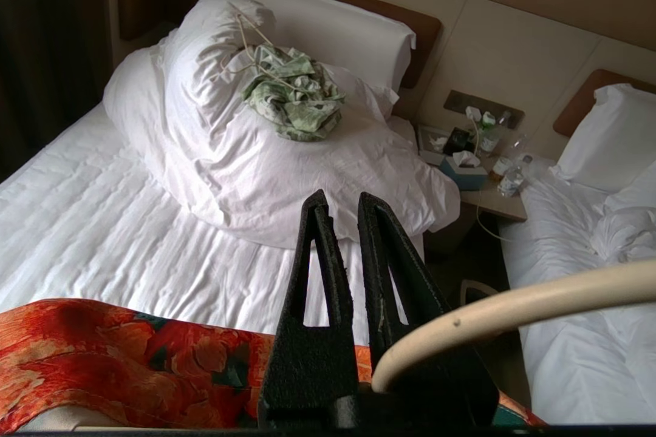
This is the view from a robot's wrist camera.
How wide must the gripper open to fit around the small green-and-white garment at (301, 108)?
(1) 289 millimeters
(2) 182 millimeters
(1)

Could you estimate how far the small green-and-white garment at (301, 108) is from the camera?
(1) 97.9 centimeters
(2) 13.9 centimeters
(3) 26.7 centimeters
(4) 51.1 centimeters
(1)

